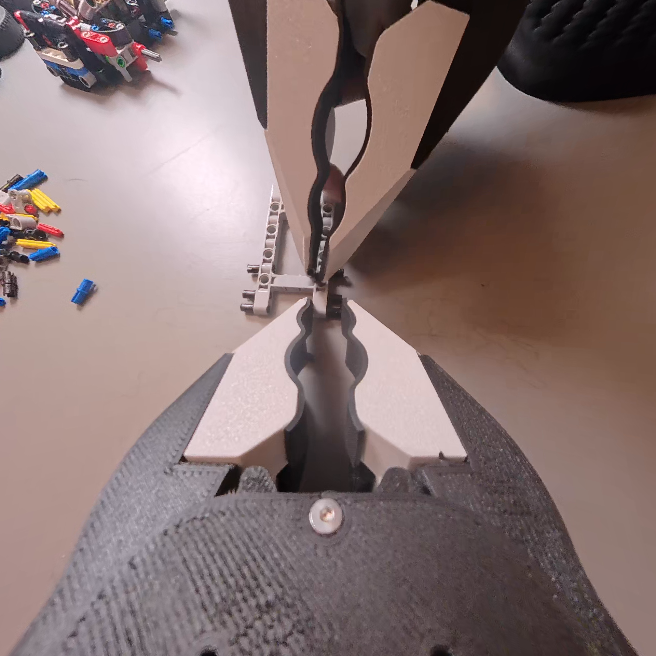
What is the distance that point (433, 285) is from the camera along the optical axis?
0.158m

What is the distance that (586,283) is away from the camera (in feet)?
0.502

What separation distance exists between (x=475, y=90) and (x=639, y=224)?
0.153 metres

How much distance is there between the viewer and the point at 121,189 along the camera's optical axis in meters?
0.187

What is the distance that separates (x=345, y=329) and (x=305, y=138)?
0.078 m

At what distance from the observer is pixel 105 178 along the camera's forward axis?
0.191 metres

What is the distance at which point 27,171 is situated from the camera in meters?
0.196

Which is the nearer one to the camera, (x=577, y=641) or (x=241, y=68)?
(x=577, y=641)

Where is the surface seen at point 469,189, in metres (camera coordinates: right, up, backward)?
(0.090, 0.088, -0.174)

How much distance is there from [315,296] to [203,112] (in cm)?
17.3

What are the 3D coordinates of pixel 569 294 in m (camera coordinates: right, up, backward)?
(0.133, 0.019, -0.152)

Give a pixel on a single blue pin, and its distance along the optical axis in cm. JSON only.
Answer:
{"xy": [83, 290], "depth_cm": 16.2}

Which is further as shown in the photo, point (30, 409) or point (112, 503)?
point (30, 409)

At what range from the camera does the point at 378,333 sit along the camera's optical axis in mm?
106

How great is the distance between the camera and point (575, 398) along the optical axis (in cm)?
13.7

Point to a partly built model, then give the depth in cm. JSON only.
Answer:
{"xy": [89, 45], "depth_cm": 19.7}

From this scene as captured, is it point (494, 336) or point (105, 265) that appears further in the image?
point (105, 265)

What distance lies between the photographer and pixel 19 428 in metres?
0.145

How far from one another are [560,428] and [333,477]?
0.368 ft
